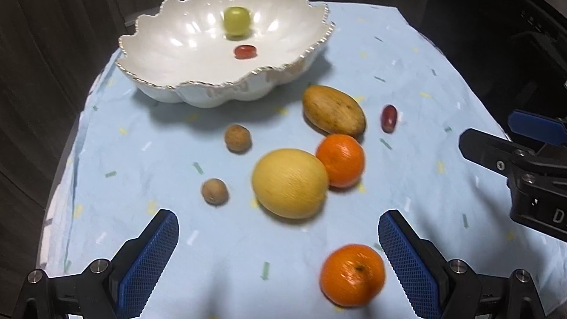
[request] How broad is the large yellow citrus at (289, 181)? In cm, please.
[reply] about 5.7 cm
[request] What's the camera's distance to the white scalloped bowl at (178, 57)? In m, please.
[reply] about 0.356 m
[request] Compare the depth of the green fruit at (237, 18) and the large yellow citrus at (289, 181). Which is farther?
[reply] the green fruit
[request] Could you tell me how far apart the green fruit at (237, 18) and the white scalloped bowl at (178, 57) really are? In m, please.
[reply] about 0.106 m
